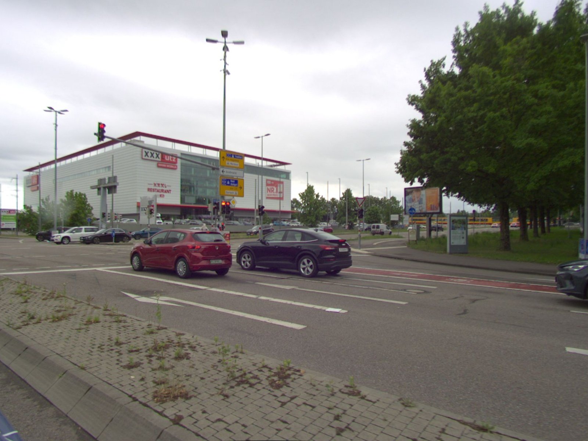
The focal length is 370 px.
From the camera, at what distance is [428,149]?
2339 centimetres

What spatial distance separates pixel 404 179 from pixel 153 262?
21950 millimetres

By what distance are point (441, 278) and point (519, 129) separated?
12523 millimetres

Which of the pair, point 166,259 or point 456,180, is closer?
point 166,259

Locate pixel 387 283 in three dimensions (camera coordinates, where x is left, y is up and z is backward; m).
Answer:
(-2.78, -1.83, -11.19)

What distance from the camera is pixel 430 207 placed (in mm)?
37708

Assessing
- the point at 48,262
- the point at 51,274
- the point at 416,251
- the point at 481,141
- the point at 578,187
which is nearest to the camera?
the point at 51,274

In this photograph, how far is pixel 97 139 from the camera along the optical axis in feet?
54.2

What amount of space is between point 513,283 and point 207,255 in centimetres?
957

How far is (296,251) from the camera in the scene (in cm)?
1223

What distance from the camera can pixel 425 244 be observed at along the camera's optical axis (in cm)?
3118

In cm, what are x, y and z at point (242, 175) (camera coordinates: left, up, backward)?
(342, 292, -2406)

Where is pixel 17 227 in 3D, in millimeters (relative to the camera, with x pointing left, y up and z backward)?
(52012, -1217, -65714)

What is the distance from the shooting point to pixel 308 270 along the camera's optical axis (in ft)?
39.4

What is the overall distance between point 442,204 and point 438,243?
6.61 meters

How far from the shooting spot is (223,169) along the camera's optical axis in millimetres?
23010

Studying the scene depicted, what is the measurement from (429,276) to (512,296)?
14.0 feet

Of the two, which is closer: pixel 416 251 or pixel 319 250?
pixel 319 250

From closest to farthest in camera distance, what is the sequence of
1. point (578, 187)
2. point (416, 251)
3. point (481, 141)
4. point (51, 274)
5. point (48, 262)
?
point (51, 274)
point (48, 262)
point (481, 141)
point (416, 251)
point (578, 187)

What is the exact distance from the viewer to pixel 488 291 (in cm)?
1015

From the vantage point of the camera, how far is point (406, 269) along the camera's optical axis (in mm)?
15403

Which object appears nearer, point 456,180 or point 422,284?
point 422,284

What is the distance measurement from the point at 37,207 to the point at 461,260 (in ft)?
246
